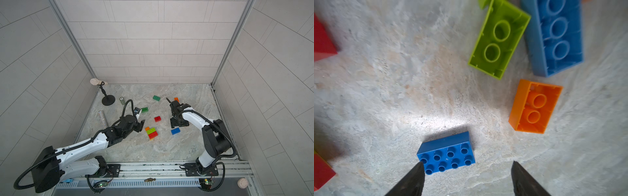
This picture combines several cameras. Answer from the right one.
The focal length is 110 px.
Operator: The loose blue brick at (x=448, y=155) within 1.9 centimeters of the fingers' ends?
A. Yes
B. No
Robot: B.
